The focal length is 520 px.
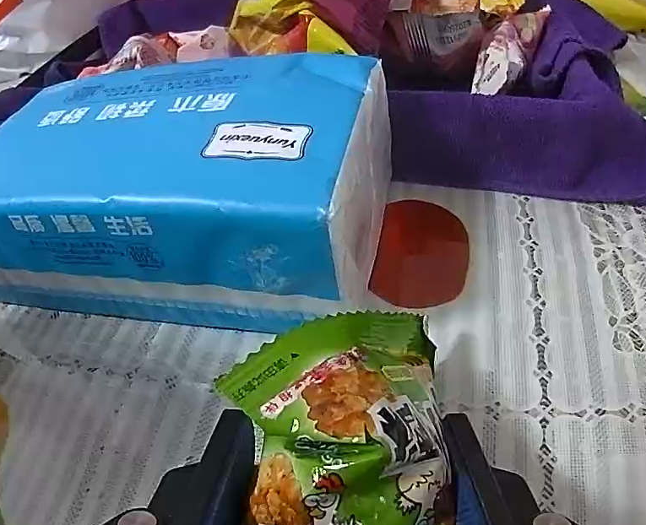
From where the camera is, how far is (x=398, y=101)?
0.187 m

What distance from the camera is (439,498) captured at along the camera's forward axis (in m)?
0.088

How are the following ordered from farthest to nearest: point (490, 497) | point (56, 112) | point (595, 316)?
point (56, 112)
point (595, 316)
point (490, 497)

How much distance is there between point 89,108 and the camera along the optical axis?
163 mm

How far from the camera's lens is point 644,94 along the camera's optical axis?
24.1cm

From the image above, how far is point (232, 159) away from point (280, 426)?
0.229ft

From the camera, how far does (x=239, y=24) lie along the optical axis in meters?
0.208

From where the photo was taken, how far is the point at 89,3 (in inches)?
14.85

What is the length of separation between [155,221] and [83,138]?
5.0 cm

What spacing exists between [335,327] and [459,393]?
0.051 metres

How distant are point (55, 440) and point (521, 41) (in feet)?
0.854

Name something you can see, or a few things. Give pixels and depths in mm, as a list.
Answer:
- green snack pack (352, 495): 82 mm

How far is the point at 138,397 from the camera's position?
149 mm

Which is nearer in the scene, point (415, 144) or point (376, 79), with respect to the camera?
point (376, 79)

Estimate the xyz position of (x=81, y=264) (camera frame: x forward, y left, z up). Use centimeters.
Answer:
(15.2, 7.6, 0.0)

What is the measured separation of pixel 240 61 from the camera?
17.1 cm

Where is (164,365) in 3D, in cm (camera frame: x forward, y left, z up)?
(15.7, 5.0, -3.2)

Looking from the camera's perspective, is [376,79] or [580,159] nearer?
[376,79]
